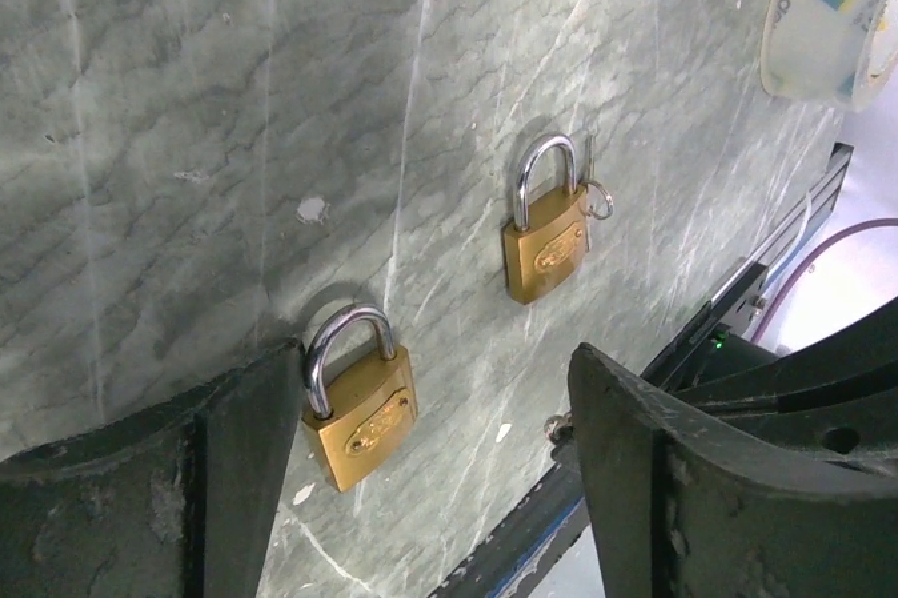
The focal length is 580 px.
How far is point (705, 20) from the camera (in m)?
0.24
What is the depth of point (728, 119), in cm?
29.8
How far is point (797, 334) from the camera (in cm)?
66.5
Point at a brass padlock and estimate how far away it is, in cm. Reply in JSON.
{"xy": [357, 418], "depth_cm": 16.3}
